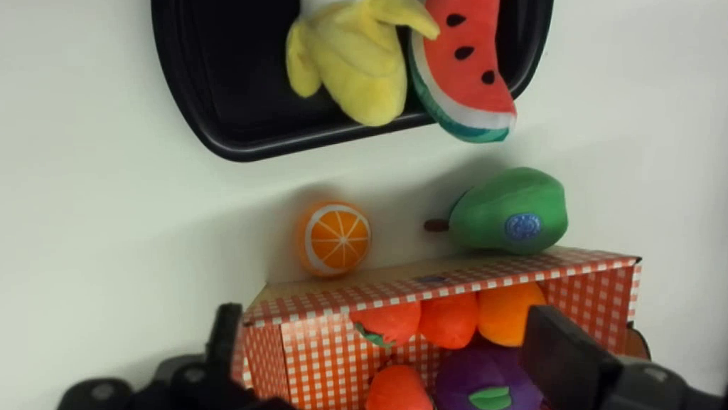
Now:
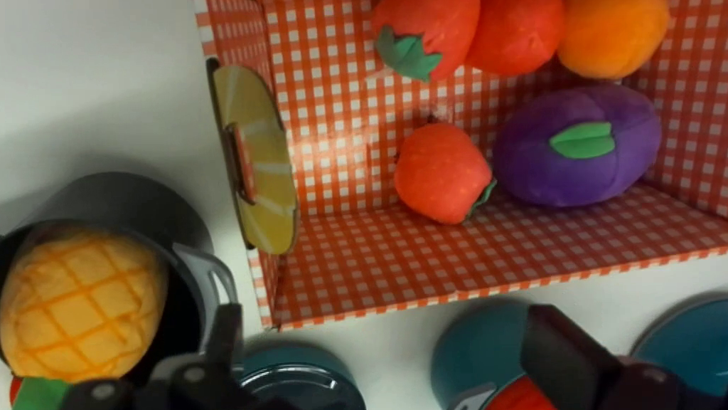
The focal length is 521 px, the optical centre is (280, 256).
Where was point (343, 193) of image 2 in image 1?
[331, 403]
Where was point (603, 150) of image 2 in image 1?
[504, 405]
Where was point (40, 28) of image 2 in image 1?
[123, 311]
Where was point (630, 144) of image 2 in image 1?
[522, 399]
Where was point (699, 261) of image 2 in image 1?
out of view
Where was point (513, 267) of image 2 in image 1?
out of view
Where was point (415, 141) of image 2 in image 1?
[380, 383]
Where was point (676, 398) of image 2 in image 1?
on the gripper
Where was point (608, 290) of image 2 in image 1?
out of view
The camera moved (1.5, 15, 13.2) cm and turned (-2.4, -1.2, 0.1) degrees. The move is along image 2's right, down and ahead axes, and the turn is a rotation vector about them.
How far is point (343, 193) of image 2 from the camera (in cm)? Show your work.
In image 1: (331, 403)
Lens distortion: small
With the camera's turn undone = (331, 403) rotated by (2.4, 1.2, -0.1) degrees = (342, 380)
Disparity in y = 380 − 193 = 187 px
Pixels from centre = 380 − 256 = 124 px
Depth = (focal length × move down − pixels from centre × move ahead) ÷ disparity = (521 × 15 − 124 × 13.2) ÷ 187 = (7815 − 1636.8) ÷ 187 = 6178.2 ÷ 187 = 33.0 cm
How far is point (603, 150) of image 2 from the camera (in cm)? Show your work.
In image 1: (504, 405)
Lens distortion: small
With the camera's turn undone = (504, 405) rotated by (2.4, 1.2, -0.1) degrees = (515, 383)
Disparity in y = 383 − 150 = 233 px
Pixels from centre = 383 − 256 = 127 px
Depth = (focal length × move down − pixels from centre × move ahead) ÷ disparity = (521 × 15 − 127 × 13.2) ÷ 233 = (7815 − 1676.4) ÷ 233 = 6138.6 ÷ 233 = 26.3 cm
